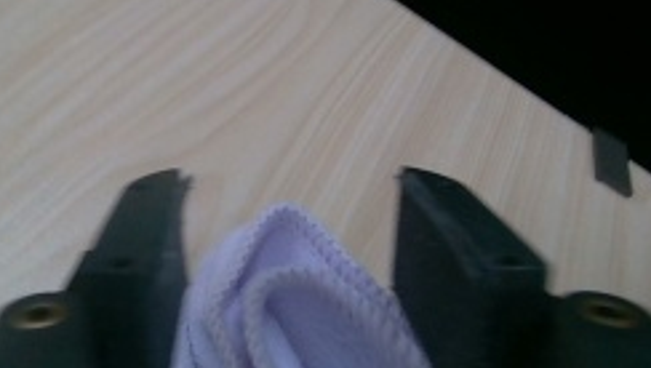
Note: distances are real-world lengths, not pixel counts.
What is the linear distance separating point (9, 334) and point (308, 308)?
115 mm

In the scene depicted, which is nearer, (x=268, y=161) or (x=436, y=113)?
(x=268, y=161)

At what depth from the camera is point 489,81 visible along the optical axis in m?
0.34

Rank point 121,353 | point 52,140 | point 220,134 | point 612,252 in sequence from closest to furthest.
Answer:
point 121,353 → point 52,140 → point 220,134 → point 612,252

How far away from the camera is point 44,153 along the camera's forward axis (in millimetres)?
179

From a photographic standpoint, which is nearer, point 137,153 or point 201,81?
point 137,153

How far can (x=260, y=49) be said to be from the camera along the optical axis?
0.26 metres

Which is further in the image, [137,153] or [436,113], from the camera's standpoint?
[436,113]

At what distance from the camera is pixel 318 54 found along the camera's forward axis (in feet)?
0.93

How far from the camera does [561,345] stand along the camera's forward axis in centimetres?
6.9

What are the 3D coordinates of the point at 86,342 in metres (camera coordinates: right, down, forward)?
(-0.026, 0.018, 0.061)

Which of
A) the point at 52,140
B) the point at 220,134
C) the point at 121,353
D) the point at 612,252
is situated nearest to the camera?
the point at 121,353

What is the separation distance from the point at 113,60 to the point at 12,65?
38 mm

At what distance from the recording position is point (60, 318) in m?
0.06

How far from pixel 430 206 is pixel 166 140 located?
137 millimetres

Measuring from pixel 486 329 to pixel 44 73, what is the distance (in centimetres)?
18.2

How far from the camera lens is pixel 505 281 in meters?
0.08

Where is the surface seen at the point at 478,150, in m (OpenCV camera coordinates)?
(0.073, -0.016, 0.295)

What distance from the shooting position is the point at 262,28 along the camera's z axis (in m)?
0.28

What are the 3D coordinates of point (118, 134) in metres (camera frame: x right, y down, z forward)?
(-0.074, -0.018, 0.198)

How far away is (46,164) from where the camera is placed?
177 mm

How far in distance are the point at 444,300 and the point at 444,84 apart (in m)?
0.25

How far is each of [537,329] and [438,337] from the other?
0.02m
